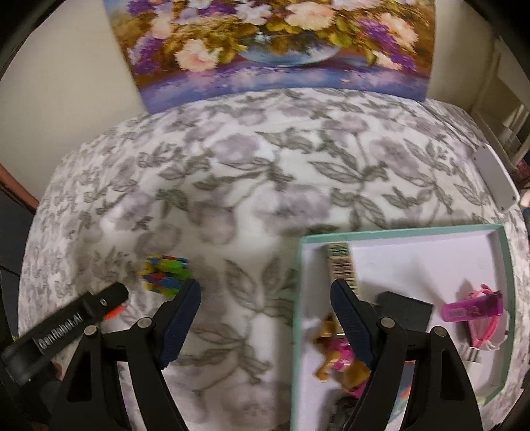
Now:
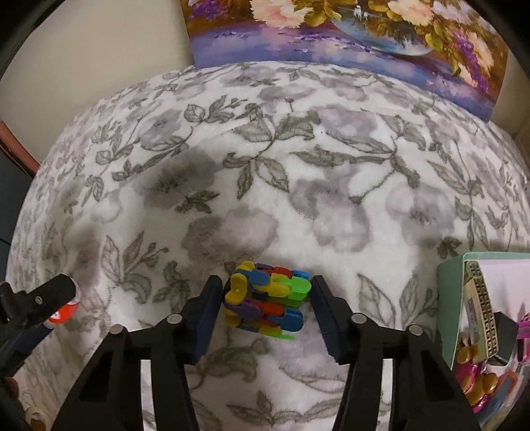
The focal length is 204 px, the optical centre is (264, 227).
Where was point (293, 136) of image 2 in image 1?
[197, 170]
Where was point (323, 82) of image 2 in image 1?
[233, 113]
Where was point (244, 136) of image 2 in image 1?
[164, 177]
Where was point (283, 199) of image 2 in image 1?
[184, 216]
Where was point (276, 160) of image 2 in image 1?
[181, 191]
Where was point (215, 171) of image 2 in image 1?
[151, 202]
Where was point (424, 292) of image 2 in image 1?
[286, 271]
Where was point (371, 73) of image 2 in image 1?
[282, 90]
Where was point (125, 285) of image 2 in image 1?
[106, 279]
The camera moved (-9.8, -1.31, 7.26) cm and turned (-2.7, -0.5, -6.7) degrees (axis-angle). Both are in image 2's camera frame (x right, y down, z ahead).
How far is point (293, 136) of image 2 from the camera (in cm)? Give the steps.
Match in image 1: (197, 170)
Lens distortion: too large to triangulate
Depth by eye ≈ 16.3 cm
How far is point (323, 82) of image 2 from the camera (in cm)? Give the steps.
Match in image 1: (233, 113)
Lens distortion: too large to triangulate
Depth by eye ≈ 19.9 cm
